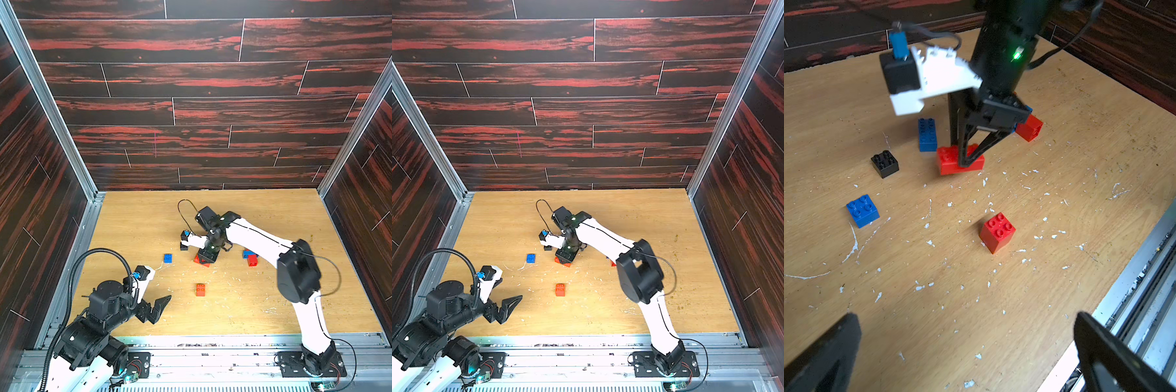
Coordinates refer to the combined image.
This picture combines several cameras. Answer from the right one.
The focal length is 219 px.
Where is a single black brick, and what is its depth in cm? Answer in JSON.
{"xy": [885, 163], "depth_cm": 35.2}
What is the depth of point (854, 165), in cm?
36.7
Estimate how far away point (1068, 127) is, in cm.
49.2
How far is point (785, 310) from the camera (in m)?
0.247
